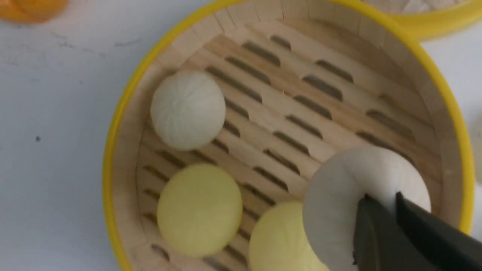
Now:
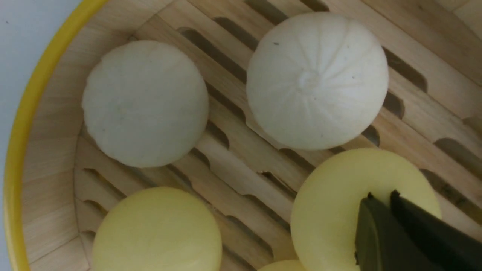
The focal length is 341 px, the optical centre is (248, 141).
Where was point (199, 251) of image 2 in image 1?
[228, 194]
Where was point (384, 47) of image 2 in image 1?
[325, 62]
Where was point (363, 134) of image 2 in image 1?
[321, 115]
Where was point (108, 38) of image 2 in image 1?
[161, 75]
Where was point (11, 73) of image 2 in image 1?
[81, 116]
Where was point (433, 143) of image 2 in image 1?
[364, 113]
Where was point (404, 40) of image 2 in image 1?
[336, 57]
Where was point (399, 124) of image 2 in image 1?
[341, 104]
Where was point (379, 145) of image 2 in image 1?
[331, 120]
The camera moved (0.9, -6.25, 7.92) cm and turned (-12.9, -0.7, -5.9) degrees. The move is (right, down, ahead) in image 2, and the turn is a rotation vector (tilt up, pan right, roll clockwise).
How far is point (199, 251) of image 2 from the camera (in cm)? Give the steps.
Match in image 1: (228, 194)
Lens distortion: small
Corrected for the turn = (228, 194) rotated by (12.9, 0.7, 5.9) degrees = (231, 115)
Shift in y = 115 − 251 = -136 px
Pixels from centre = 115 − 141 = -26 px
Depth = (focal length × move down − pixels from centre × move ahead) / shift = (341 × (-6.25) − (-26) × 7.92) / (-136) = (-2131.25 − (-205.92)) / (-136) = -1925.33 / (-136) = 14.2 cm
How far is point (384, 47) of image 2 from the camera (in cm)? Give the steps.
Match in image 1: (325, 62)
Lens distortion: small
Corrected for the turn = (325, 62) rotated by (12.9, 0.7, 5.9) degrees = (348, -15)
Shift in y = -15 − 47 = -62 px
Pixels from centre = -15 − 141 = -156 px
Depth = (focal length × move down − pixels from centre × move ahead) / shift = (341 × (-6.25) − (-156) × 7.92) / (-62) = (-2131.25 − (-1235.52)) / (-62) = -895.73 / (-62) = 14.4 cm
